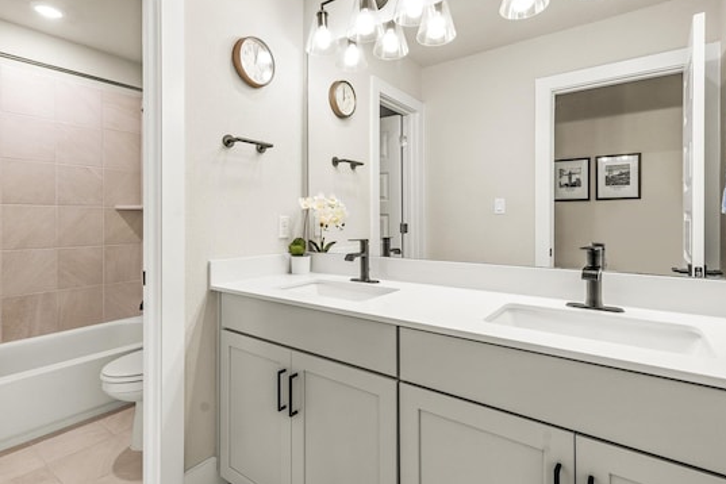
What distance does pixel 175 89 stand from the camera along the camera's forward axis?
4.86 feet

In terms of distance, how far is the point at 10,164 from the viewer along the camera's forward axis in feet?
7.59

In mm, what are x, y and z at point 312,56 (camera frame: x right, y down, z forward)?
(-272, -996, 2073)

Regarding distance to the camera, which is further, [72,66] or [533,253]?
[72,66]

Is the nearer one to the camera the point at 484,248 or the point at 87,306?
the point at 484,248

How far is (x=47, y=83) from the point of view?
2455 millimetres

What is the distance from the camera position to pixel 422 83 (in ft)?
5.64

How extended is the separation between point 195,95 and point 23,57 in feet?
5.74

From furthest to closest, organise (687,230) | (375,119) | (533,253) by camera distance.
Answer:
(375,119), (533,253), (687,230)

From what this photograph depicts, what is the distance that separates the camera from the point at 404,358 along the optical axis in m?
1.14

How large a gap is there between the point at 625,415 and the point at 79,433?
2.54 metres

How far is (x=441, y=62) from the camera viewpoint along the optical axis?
1.67 meters

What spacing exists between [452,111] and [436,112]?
7 centimetres

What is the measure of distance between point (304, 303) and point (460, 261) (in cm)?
69

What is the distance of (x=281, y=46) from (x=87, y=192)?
71.7 inches

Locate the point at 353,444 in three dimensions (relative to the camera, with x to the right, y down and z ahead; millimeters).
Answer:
(-34, 621, 1258)

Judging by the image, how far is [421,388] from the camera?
1.12 metres

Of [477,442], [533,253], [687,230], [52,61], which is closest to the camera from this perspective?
[477,442]

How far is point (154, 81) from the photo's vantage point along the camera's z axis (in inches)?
57.0

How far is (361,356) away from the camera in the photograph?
1.23m

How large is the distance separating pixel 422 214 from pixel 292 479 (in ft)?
3.72

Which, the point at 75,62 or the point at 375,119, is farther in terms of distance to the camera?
the point at 75,62

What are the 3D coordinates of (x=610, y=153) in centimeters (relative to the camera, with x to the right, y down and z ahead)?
(80, -29, 135)
